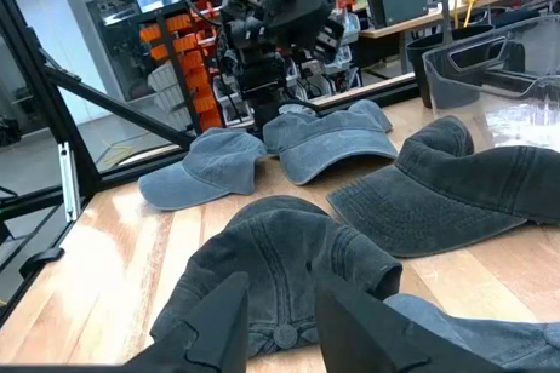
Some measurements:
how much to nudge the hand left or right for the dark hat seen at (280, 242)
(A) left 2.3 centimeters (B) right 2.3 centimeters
B
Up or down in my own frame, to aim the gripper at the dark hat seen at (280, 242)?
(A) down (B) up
A
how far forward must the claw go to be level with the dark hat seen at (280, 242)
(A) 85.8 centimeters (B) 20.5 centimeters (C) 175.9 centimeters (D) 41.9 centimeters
B
